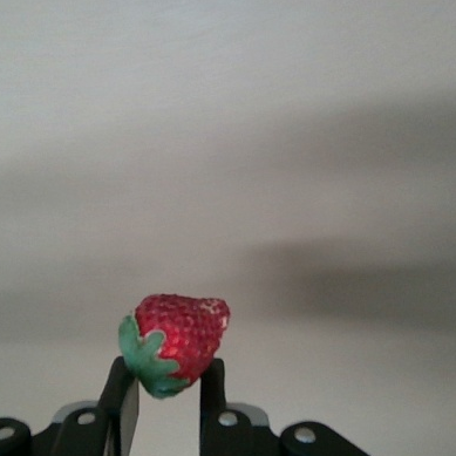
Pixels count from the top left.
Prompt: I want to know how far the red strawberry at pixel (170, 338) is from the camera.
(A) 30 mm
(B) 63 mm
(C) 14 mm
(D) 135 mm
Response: D

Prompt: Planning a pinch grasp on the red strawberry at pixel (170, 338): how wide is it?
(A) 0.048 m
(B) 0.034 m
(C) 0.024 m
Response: B

